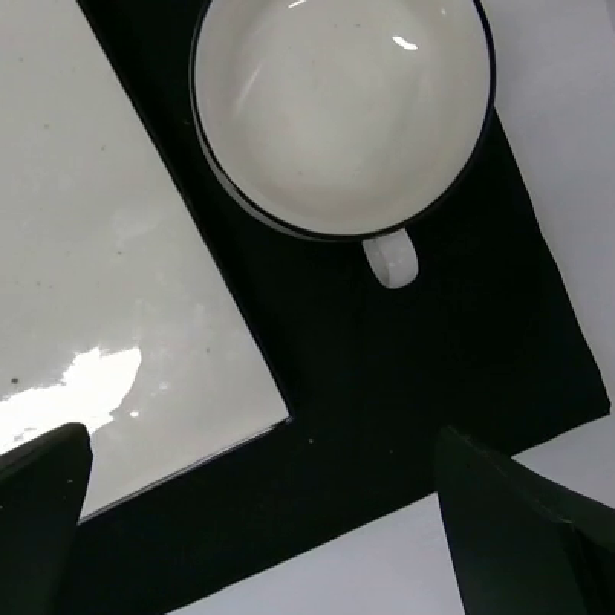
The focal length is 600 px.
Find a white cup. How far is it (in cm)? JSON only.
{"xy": [341, 110], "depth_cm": 24.9}
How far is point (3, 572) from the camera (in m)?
0.107
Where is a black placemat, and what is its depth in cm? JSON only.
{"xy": [478, 351], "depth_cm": 27.5}
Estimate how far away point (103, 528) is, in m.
0.283
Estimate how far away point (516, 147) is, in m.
0.269
